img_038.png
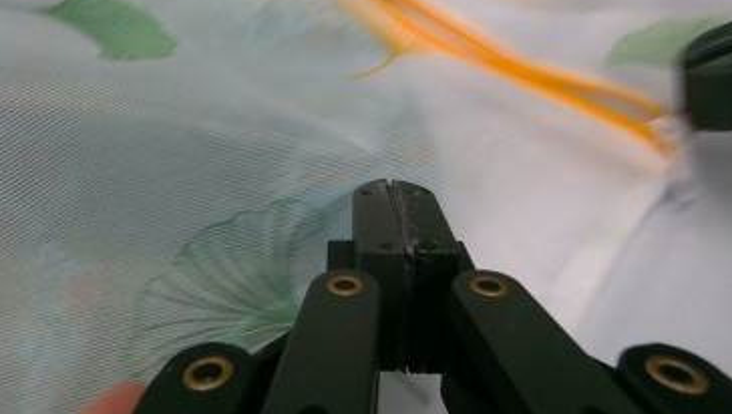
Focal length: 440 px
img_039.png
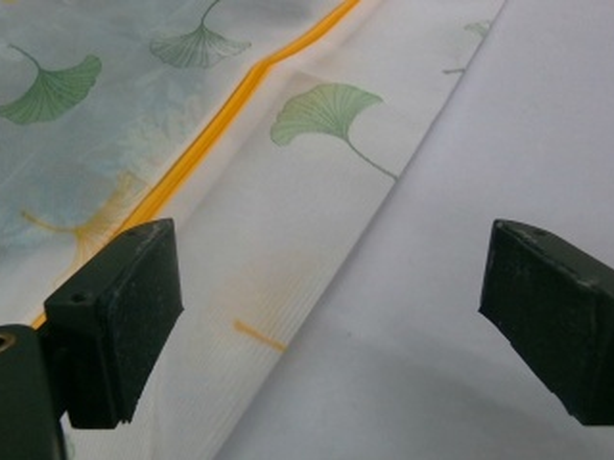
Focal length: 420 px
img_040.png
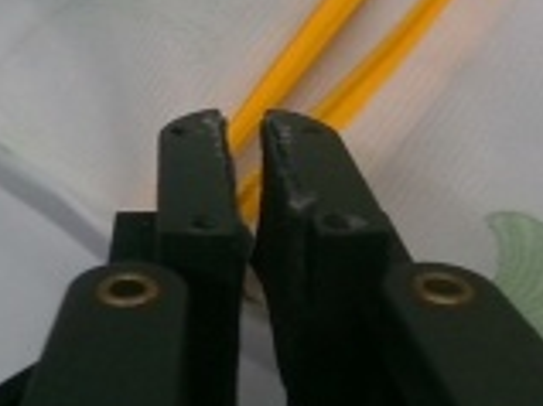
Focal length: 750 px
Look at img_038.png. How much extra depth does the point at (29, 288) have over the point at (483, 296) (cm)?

Something like 3.5 centimeters.

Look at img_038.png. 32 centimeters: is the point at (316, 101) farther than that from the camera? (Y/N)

N

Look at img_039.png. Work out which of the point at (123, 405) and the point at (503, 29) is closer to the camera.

The nearer one is the point at (123, 405).

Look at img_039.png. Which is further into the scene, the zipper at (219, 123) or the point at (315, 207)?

Farther: the zipper at (219, 123)

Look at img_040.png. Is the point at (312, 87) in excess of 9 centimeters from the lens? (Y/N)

Y

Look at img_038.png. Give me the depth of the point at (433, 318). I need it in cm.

8.0 centimeters or so.

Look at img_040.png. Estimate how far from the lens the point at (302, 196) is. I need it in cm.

8.1 centimeters from the camera.

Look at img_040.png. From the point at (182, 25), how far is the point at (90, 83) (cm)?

Around 2.3 centimeters.

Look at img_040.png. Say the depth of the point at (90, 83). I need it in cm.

Around 14.5 centimeters.

